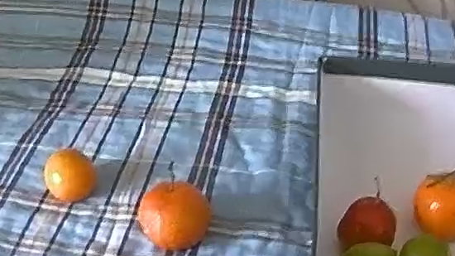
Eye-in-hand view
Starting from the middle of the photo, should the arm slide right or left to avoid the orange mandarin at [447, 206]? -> Left
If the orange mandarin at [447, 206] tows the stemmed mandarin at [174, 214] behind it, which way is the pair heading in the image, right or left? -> Right
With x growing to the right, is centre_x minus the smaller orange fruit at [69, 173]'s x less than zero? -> No
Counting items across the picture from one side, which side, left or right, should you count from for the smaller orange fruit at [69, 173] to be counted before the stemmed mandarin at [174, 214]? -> Left
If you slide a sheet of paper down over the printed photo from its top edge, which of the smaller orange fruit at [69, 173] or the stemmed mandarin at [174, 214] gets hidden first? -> The smaller orange fruit
